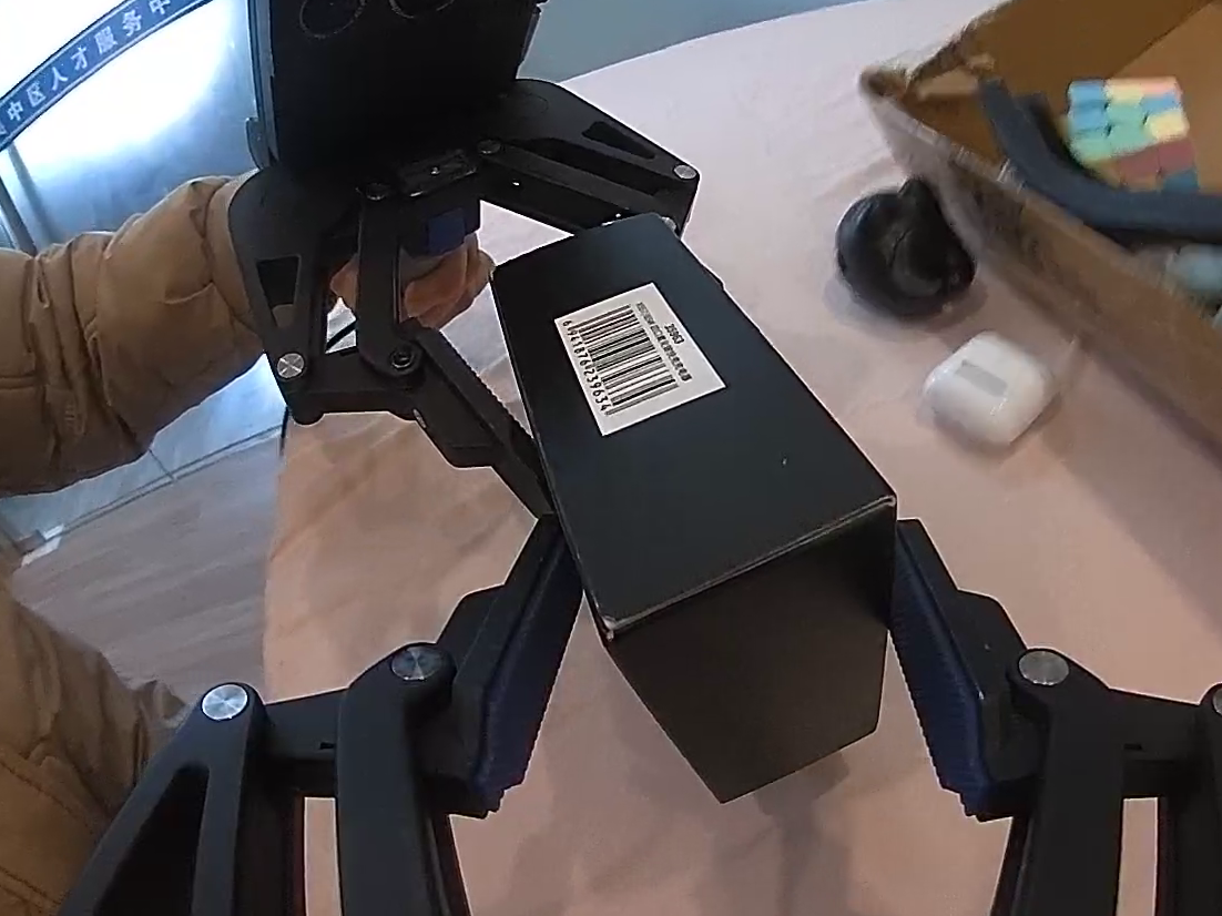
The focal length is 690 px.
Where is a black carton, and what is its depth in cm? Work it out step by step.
Location: (729, 527)
Opposite edges: (573, 552), (843, 432)
Size in the image = √((843 − 573)² + (552 − 432)²) = 295 px
Real size ≈ 4.1 cm
Depth = focal length × real size ÷ size in the image = 690 × 4.1 ÷ 295 = 9.6 cm
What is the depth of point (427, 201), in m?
0.16
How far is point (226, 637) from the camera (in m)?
1.18
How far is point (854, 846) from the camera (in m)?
0.15
